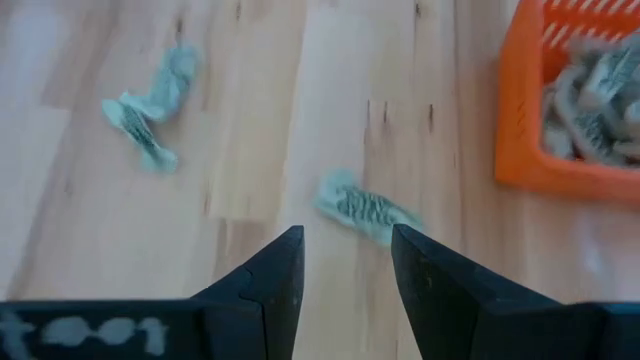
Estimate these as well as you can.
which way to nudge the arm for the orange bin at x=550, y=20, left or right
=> Right.
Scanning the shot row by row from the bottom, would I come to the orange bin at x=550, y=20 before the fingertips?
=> No.
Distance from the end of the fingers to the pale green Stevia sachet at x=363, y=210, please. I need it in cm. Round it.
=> Approximately 6 cm.
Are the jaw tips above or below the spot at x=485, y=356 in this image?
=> Above.
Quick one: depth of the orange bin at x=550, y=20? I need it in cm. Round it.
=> Approximately 18 cm.
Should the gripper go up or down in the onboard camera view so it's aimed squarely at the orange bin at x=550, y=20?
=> Up.
